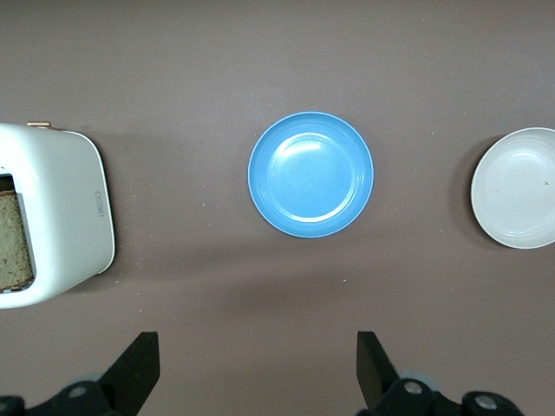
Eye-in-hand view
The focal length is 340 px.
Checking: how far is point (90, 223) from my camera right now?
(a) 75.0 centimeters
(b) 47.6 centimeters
b
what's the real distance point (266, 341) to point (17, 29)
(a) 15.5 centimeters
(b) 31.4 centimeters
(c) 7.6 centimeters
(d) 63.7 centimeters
d
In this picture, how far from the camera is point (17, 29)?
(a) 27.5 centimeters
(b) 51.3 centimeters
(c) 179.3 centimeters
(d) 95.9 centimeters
b
